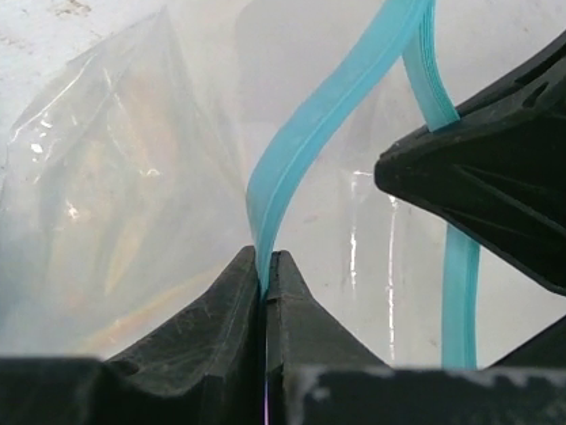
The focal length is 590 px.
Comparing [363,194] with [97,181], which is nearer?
[97,181]

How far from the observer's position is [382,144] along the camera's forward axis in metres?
0.420

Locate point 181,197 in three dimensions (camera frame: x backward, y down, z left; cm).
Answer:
(-38.5, -1.0, 6.6)

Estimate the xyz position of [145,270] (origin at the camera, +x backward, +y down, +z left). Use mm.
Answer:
(-377, 37, 87)

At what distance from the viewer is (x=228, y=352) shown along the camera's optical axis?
0.273 ft

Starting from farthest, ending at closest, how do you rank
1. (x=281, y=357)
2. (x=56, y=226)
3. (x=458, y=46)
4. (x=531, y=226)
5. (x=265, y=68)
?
(x=458, y=46)
(x=265, y=68)
(x=56, y=226)
(x=531, y=226)
(x=281, y=357)

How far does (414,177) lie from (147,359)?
0.143 metres

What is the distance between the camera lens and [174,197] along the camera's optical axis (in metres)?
0.384

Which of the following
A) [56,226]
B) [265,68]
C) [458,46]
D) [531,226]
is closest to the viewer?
[531,226]

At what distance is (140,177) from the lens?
14.95 inches

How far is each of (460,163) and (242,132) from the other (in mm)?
230

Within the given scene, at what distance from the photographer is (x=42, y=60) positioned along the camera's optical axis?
37.0cm

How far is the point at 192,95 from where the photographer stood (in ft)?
1.281

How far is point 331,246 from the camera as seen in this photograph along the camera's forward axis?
1.334 feet

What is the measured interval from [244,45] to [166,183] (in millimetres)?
110

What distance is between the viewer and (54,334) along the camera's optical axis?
0.362m

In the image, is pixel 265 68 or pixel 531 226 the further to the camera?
pixel 265 68

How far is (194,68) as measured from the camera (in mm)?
392

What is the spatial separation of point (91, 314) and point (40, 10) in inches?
7.71

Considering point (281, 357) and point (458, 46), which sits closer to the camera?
point (281, 357)

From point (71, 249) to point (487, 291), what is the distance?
292mm

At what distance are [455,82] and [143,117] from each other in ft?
0.757

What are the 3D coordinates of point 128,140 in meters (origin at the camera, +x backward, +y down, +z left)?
(-0.379, -0.047, 0.100)
